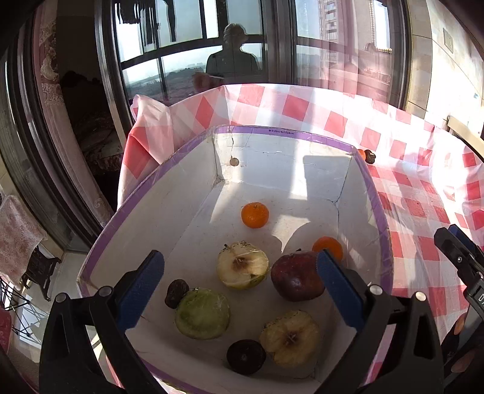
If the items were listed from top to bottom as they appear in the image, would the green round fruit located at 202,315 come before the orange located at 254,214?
No.
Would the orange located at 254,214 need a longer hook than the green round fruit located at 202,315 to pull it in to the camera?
Yes.
